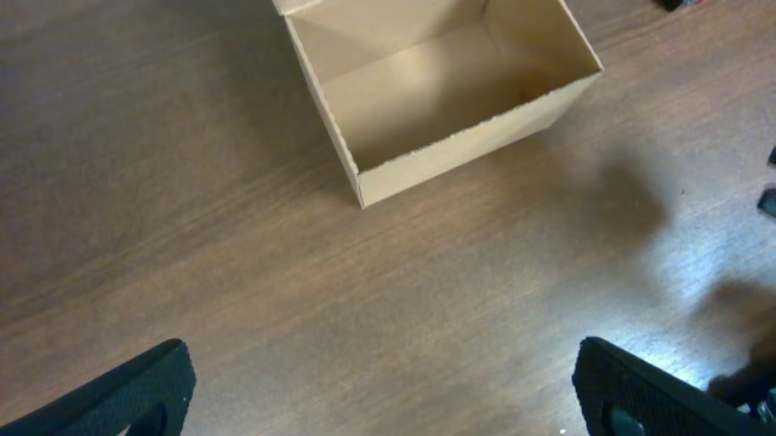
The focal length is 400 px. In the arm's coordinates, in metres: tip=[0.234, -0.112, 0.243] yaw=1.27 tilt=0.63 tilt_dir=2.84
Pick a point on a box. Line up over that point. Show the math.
Box: at (443, 78)
Going straight down, the gripper lands at: (385, 308)
Offset right in the picture ≈ 0.054 m
Offset up in the picture ≈ 0.219 m
Picture right, in the arm's axes = (cos(yaw), sin(yaw)) = (cos(1.27), sin(1.27)) = (0.296, 0.955)
Picture up, in the arm's axes = (-sin(yaw), cos(yaw)) = (-0.955, 0.296)
Move = offset right · picture right + offset up · picture up = 0.054 · (0.296, 0.955) + 0.219 · (-0.955, 0.296) = (-0.193, 0.116) m
Goal = tip + move = (0.234, -0.112) + (-0.193, 0.116) = (0.041, 0.004) m
Distance to move = √((-0.193)² + 0.116²) = 0.225 m
Lined up before the move (within 0.02 m)? 0.225 ≥ 0.02, so no
